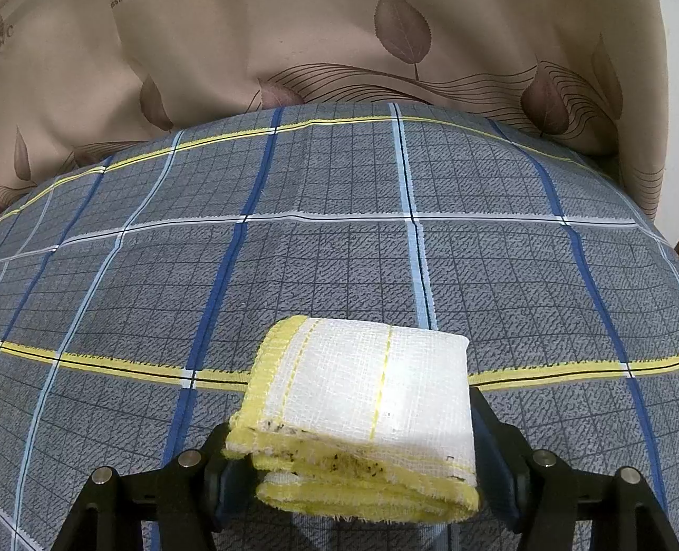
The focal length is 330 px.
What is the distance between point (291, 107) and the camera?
27.3cm

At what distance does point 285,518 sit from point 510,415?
0.09 m

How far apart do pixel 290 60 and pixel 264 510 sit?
33.8cm

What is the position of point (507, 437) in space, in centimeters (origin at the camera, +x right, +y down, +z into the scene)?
(4.7, 4.4, 7.3)

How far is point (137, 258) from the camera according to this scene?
0.18m

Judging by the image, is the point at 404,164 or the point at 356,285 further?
the point at 404,164

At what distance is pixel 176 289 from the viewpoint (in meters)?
0.16

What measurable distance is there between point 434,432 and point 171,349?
0.12m

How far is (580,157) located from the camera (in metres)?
0.26

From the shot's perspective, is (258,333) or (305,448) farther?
(258,333)

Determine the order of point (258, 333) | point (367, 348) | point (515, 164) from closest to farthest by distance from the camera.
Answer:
point (367, 348)
point (258, 333)
point (515, 164)

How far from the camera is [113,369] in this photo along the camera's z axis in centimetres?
12.8

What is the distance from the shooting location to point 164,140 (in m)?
0.28

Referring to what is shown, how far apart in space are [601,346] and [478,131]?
0.20 m

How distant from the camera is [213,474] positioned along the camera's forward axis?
0.07m

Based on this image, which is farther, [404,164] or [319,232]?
[404,164]

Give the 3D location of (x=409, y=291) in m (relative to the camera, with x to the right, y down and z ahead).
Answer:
(0.033, 0.007, 0.150)

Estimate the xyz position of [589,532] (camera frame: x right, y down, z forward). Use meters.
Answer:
(0.089, 0.091, 0.062)

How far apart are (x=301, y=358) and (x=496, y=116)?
0.33 meters

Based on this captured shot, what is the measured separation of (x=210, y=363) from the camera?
0.13m

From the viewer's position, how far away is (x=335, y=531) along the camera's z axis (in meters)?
0.08

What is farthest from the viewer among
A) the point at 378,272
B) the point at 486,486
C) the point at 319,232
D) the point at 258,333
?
the point at 319,232

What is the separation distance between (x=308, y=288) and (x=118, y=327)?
0.11m
